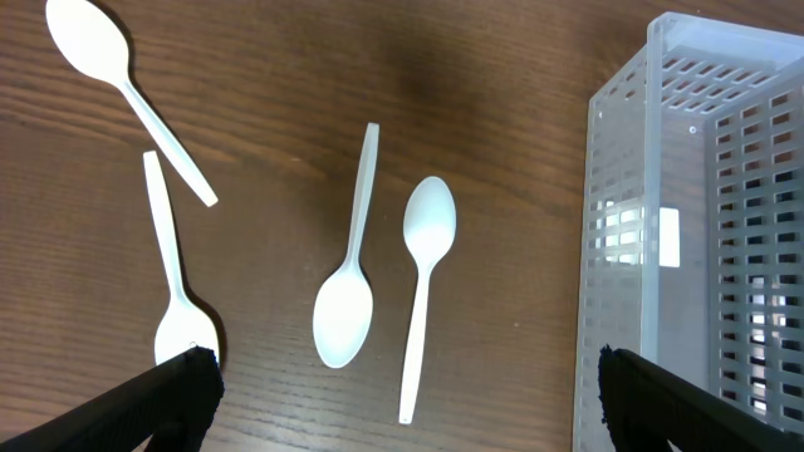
Input: Does the white container at [691, 300] come after or before the image centre in a right-to-left scan?
Output: before
Input: Should a rope on the white plastic spoon at [88, 37] be pulled leftwards to centre it in the frame?
Output: no
Input: If I add a logo on one half, which half keeps it off the part of the white container at [691, 300], left or right?
Output: left
Input: Would rotating the camera to the right push the white plastic spoon at [88, 37] further from the centre of view?
Output: yes
